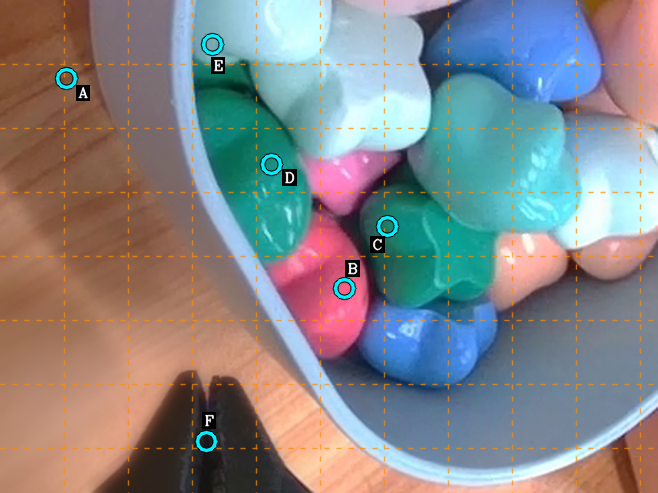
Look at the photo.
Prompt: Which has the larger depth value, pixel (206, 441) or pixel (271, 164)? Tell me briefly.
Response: Probably pixel (271, 164).

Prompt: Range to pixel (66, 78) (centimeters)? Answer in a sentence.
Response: I'd estimate 15.1 cm.

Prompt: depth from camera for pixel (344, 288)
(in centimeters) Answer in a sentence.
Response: It's roughly 15.5 cm from the lens.

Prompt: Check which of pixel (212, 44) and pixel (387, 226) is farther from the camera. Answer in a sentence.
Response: I think pixel (387, 226).

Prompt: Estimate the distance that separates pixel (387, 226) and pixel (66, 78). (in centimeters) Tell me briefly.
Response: 5.0 cm

